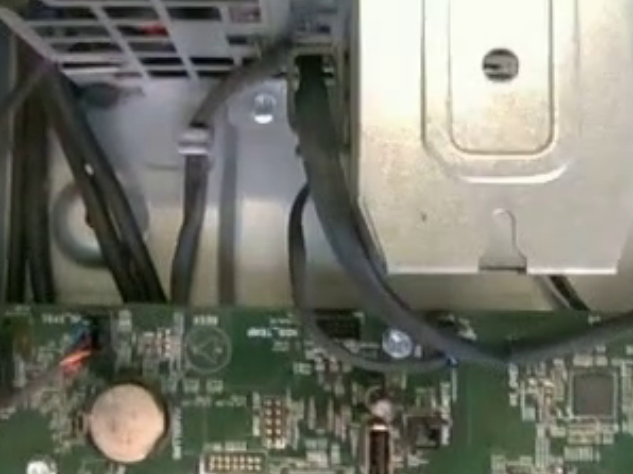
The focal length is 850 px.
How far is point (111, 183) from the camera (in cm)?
23.4
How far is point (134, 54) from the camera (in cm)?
20.7
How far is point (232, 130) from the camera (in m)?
0.24
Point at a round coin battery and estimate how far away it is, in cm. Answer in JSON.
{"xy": [126, 424], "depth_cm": 21.8}
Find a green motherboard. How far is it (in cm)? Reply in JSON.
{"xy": [600, 460], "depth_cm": 22.1}
